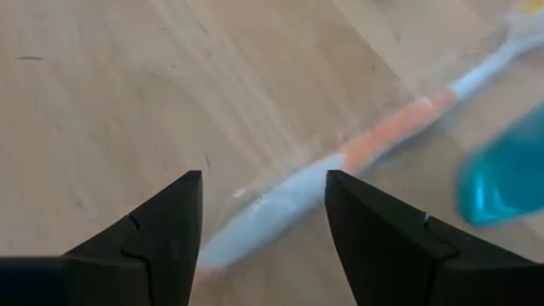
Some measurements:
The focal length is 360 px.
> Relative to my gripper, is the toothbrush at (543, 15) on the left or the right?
right
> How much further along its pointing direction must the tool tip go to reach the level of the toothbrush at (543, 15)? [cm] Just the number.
5.1
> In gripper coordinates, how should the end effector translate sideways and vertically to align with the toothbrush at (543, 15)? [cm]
right by 11.3, up by 4.6
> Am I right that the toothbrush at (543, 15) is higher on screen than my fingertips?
yes
